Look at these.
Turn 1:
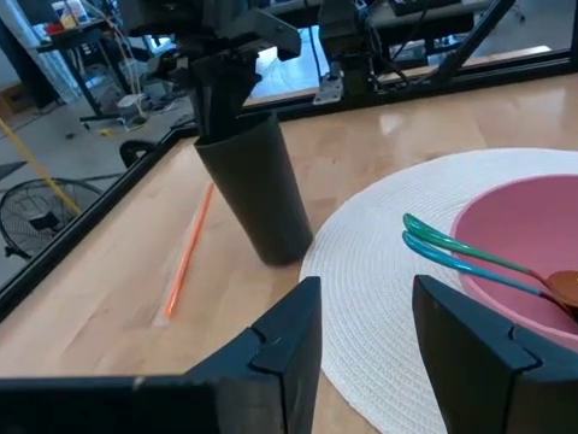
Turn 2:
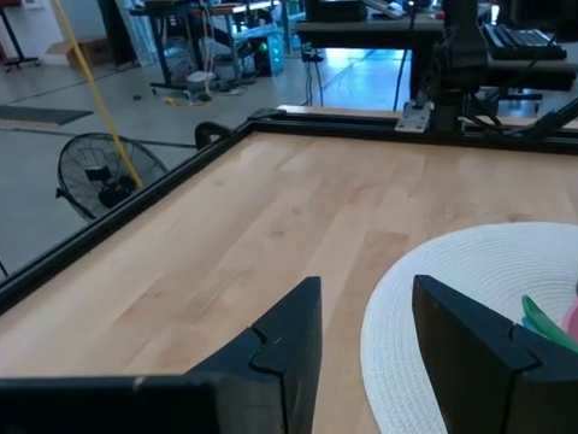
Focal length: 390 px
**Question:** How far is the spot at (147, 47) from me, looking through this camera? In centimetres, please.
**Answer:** The camera is 557.6 centimeters from the spot at (147, 47).

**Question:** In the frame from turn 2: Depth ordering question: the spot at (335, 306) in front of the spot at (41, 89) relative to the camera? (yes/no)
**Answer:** yes

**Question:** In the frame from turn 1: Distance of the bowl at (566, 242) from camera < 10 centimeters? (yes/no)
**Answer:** no

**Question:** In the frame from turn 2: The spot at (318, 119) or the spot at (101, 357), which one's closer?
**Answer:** The spot at (101, 357) is in front.

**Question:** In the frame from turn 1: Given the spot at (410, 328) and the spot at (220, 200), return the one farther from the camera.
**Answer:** The spot at (220, 200) sits farther back.

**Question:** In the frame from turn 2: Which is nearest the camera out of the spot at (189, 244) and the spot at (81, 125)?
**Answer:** The spot at (189, 244) is closer to the camera.

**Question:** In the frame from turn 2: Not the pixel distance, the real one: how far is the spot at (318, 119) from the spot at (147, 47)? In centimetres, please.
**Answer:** My estimate is 561.3 centimeters.

